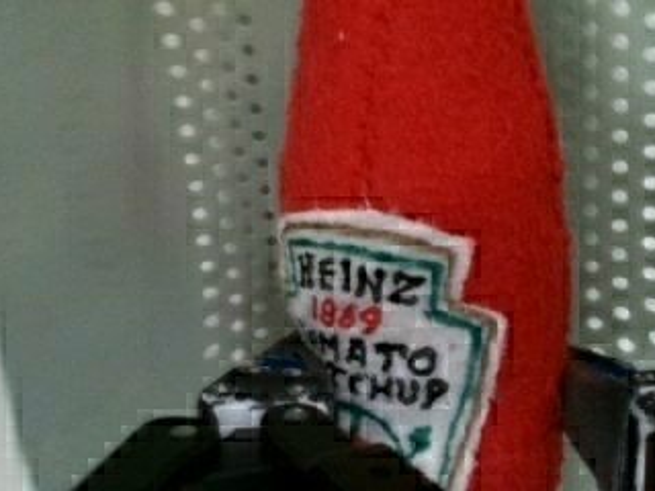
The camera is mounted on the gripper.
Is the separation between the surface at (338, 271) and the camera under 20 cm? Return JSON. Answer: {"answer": true}
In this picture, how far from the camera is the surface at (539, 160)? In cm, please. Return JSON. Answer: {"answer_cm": 12.7}
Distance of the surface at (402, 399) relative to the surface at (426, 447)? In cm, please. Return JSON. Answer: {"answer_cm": 1.2}
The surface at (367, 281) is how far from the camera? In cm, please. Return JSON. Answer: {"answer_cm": 12.5}
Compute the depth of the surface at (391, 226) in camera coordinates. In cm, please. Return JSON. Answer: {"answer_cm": 12.2}
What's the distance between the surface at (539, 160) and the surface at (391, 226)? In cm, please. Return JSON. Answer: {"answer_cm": 3.3}
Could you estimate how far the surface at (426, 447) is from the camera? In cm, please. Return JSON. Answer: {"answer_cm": 13.5}
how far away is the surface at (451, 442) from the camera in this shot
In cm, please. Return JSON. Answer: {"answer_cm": 13.6}
